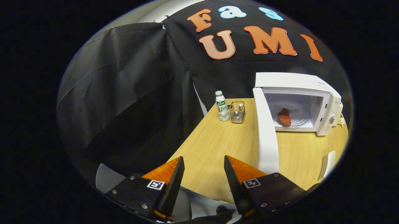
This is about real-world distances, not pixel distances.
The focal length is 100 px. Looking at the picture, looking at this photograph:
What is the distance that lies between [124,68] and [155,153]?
77.5cm

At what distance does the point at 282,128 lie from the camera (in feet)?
1.144

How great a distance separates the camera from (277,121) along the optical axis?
0.377m

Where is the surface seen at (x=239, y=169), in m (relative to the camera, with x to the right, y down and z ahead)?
(0.044, 0.071, 0.099)

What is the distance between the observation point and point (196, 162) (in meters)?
0.398

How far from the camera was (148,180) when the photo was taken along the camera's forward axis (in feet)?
0.222

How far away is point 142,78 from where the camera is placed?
572mm

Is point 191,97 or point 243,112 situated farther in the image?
point 191,97

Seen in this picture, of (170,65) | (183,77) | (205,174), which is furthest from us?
(183,77)

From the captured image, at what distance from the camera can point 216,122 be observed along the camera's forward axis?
1.996ft

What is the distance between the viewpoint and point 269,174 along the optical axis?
67 millimetres

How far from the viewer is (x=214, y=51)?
667mm

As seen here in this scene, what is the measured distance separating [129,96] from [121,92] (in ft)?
0.194

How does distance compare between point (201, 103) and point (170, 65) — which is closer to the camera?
point (170, 65)

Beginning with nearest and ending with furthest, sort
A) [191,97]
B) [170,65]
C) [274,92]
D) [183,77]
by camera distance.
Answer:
[274,92] → [170,65] → [183,77] → [191,97]

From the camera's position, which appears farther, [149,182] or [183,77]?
[183,77]

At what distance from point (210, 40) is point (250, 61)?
374mm

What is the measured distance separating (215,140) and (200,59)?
779 millimetres

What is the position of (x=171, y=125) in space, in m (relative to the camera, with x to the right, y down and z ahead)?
(-0.268, 0.094, 0.856)

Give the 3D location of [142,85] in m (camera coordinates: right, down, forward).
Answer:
(-0.413, -0.241, 0.581)

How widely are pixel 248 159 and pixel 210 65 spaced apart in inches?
33.12

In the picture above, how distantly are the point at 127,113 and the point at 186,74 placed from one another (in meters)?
0.672

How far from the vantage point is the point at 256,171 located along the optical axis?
3.40 inches
